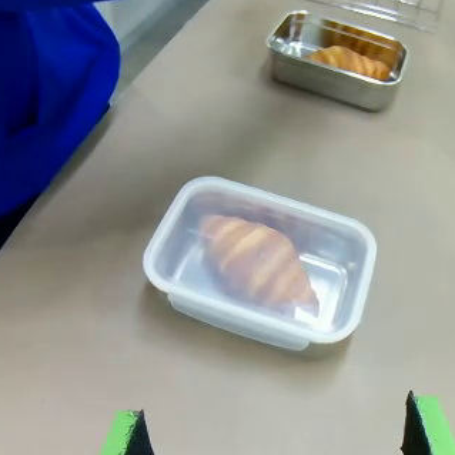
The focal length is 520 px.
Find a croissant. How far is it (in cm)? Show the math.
Position in the image: (256, 260)
Edges: (204, 240), (309, 284)
Size in pixels = √((309 - 204)² + (284 - 240)²) = 114 px
Actual size ≈ 11.0 cm
Distance = focal length × actual size / size in pixels = 520 × 11.0 / 114 = 50.2 cm
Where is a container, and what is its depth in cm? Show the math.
Position in the image: (331, 246)
Edges: (154, 233), (365, 298)
Size in pixels = √((365 - 154)² + (298 - 233)²) = 221 px
Actual size ≈ 19.7 cm
Distance = focal length × actual size / size in pixels = 520 × 19.7 / 221 = 46.4 cm
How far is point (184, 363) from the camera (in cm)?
44.9
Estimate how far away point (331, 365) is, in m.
0.462
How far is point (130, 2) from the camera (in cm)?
207.2
